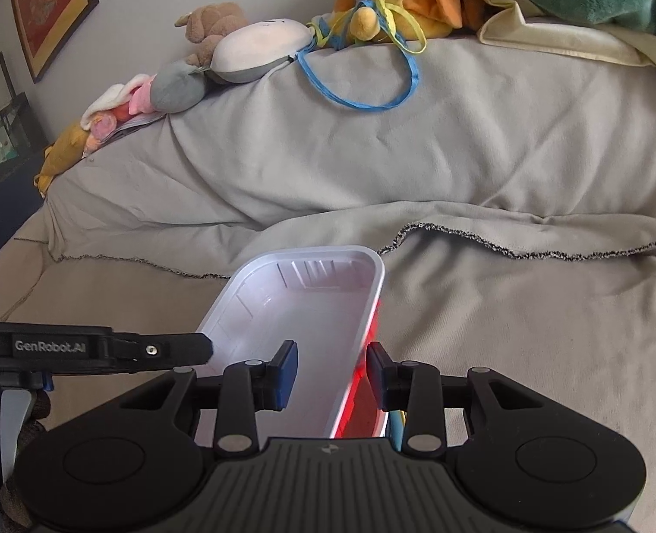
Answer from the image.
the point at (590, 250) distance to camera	32.8 cm
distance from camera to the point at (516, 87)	32.1 cm
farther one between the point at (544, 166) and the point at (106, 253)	the point at (106, 253)
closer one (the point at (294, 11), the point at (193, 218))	the point at (294, 11)
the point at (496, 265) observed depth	37.0 cm
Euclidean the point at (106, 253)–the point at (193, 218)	33.6 cm
